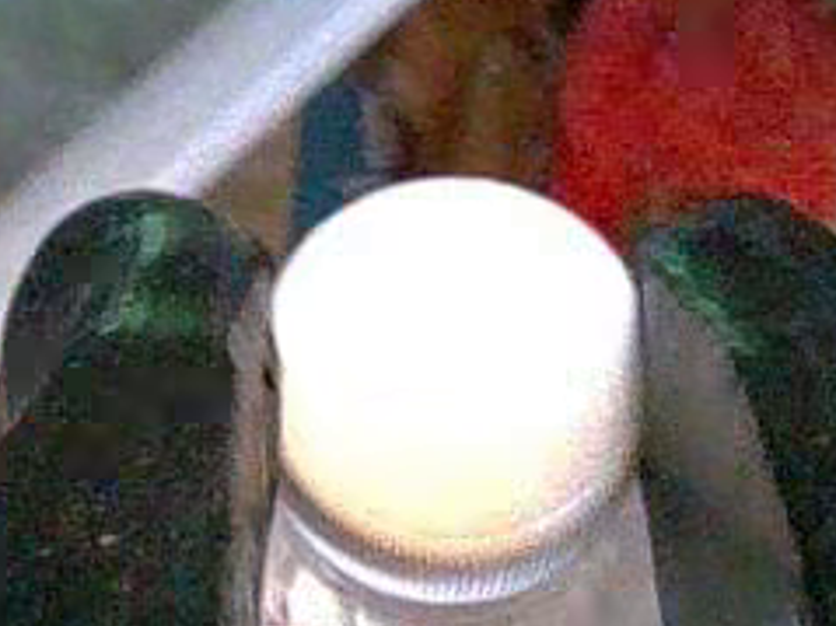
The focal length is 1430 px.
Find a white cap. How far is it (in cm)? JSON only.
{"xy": [456, 323], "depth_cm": 9.5}
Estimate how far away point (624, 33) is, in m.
0.396
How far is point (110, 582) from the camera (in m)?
0.063
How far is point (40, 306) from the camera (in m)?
0.091
